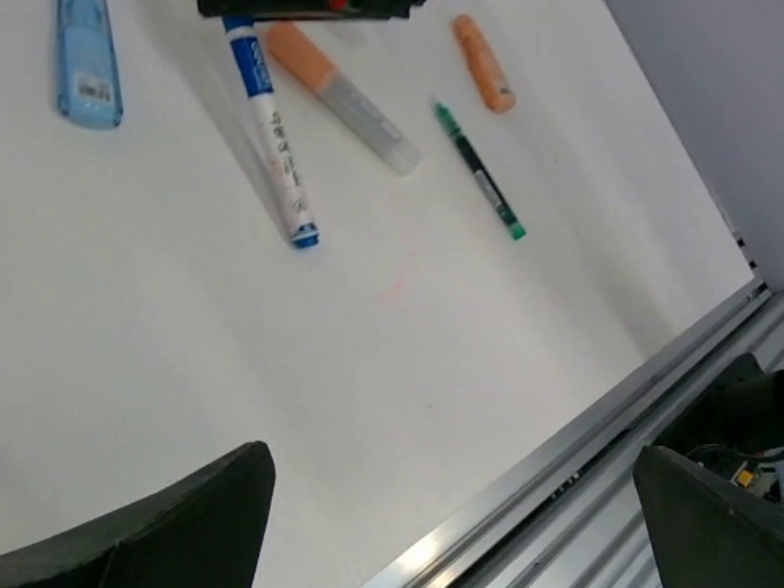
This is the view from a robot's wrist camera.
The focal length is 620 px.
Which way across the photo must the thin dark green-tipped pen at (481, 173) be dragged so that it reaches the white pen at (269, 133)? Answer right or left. Left
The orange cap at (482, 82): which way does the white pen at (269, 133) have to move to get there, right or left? Right
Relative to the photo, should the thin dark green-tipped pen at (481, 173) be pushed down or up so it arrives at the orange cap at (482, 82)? Up
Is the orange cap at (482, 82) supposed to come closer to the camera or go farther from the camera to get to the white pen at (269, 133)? Closer
